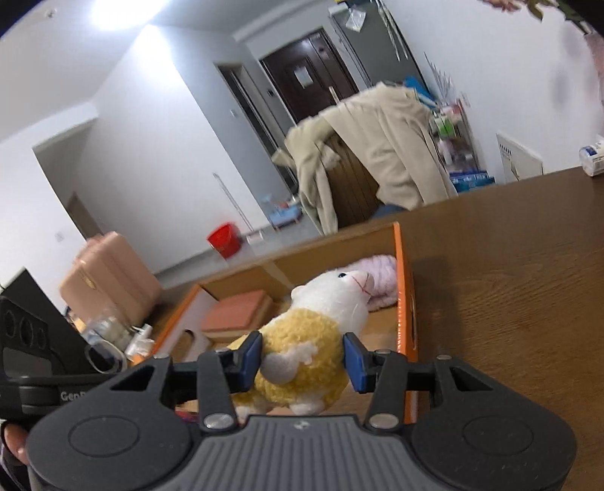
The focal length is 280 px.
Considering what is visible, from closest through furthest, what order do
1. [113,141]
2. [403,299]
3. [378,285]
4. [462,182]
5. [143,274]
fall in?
[403,299]
[378,285]
[143,274]
[462,182]
[113,141]

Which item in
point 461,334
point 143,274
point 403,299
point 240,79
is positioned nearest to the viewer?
point 403,299

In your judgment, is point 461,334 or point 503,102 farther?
point 503,102

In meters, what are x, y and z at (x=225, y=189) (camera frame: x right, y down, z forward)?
(-0.805, -0.855, 2.738)

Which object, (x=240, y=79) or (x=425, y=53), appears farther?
(x=240, y=79)

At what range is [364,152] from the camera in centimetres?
85.4

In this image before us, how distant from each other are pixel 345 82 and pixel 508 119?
12.007 ft

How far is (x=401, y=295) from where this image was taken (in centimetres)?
20.3

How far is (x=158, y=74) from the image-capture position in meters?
2.002

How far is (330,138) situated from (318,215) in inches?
11.32

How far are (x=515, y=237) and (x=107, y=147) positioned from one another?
390.7 centimetres

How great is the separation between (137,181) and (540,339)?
3.694 m

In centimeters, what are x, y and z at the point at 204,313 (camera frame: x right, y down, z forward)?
(-15.9, 6.5, 42.4)

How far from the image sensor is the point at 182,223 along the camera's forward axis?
10.264ft

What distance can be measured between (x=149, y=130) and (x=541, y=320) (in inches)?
130.74

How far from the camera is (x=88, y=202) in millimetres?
3232

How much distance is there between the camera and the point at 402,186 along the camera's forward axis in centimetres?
83.6

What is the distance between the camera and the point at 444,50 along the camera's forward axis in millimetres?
1050

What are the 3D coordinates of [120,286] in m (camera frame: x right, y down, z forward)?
(-0.432, 0.034, 0.561)

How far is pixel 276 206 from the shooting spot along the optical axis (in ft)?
9.958

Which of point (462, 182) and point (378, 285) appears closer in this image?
point (378, 285)

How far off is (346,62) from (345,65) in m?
0.068

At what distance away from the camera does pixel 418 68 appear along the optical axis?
1942 mm
